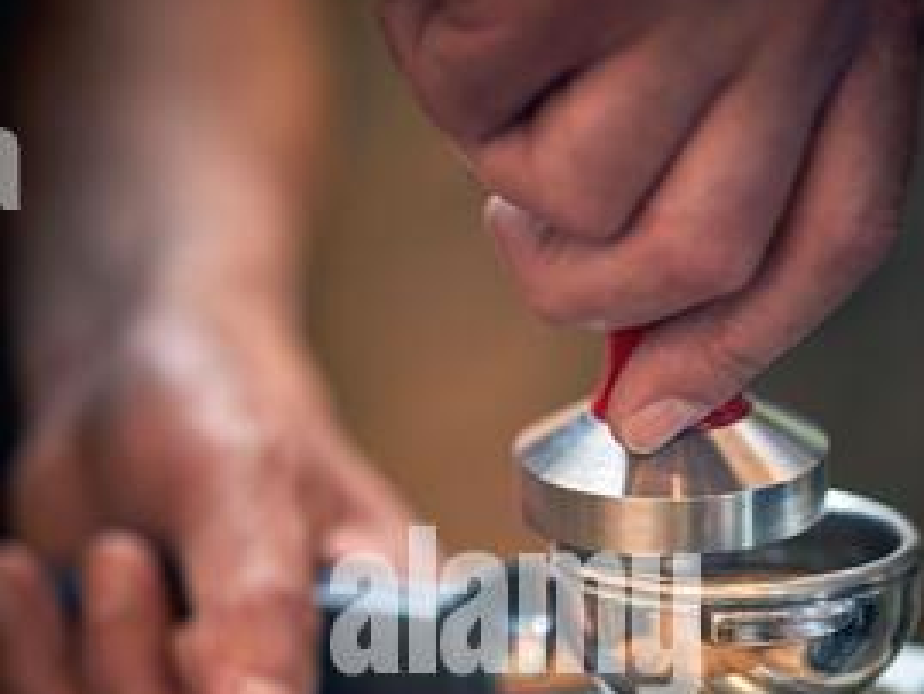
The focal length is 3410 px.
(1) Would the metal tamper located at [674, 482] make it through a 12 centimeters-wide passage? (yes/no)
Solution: Yes
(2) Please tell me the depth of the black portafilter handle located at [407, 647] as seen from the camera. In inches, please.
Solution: Around 27.9 inches.
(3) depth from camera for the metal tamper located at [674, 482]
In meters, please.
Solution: It's 0.630 meters away.
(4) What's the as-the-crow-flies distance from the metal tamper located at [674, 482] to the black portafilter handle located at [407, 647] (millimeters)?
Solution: Roughly 98 millimeters.
